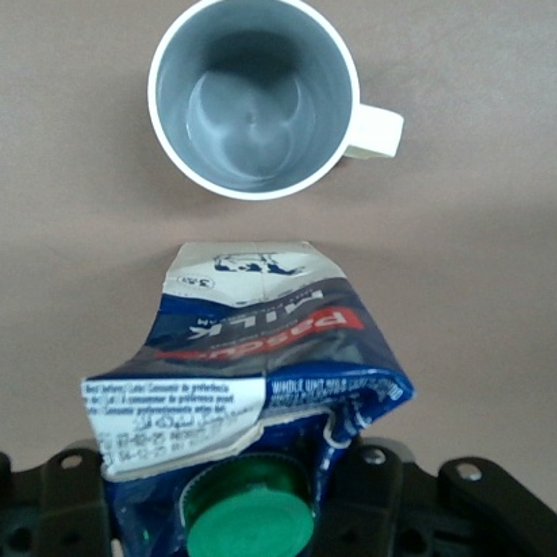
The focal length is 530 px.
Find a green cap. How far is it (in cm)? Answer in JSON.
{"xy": [246, 509], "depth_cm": 11.0}
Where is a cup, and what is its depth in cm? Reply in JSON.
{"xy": [256, 110], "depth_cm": 29.5}
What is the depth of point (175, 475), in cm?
11.2
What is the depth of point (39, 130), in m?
0.289
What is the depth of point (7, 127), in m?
0.287
